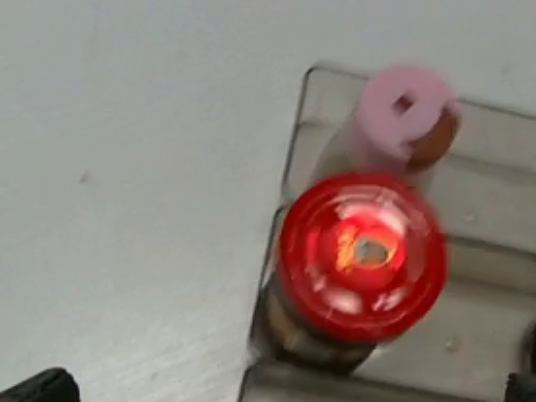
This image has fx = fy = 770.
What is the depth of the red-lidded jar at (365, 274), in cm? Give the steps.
Real size ≈ 6.3 cm
Edge pixels: (276, 251), (437, 294)
Apparent size = √((437 - 276)² + (294 - 251)²) = 167 px
Distance = focal length · real size / apparent size = 770 · 6.3 / 167 = 29.0 cm
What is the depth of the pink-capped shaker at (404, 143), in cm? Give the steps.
Real size ≈ 4.2 cm
Edge pixels: (354, 113), (435, 162)
Apparent size = √((435 - 354)² + (162 - 113)²) = 95 px
Distance = focal length · real size / apparent size = 770 · 4.2 / 95 = 34.0 cm
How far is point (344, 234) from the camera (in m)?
0.29
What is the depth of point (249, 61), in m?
0.45
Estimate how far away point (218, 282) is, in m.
0.42
